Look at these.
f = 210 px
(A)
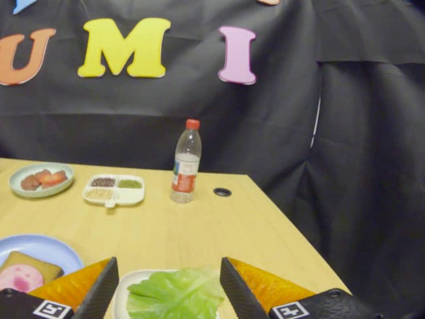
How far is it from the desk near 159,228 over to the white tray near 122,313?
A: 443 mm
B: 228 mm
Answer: B: 228 mm
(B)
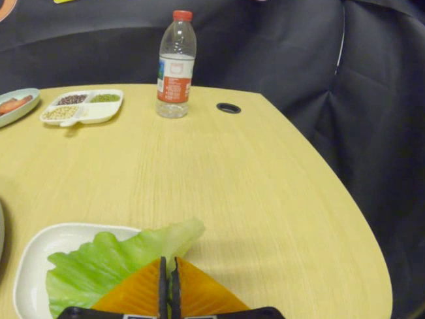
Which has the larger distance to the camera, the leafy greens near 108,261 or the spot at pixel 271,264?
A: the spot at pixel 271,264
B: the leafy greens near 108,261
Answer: A: the spot at pixel 271,264
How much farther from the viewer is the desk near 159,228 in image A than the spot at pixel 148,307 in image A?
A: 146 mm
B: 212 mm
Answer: B: 212 mm
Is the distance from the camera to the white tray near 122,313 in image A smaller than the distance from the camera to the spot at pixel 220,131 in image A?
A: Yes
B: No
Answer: A: Yes
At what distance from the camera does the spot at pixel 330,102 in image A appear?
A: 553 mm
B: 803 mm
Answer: B: 803 mm
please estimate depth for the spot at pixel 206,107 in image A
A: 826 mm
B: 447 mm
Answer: A: 826 mm
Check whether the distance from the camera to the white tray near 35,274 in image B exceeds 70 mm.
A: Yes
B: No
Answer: A: Yes
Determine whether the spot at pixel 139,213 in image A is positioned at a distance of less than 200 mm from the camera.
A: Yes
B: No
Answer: B: No
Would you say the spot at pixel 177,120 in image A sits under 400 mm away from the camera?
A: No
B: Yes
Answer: A: No
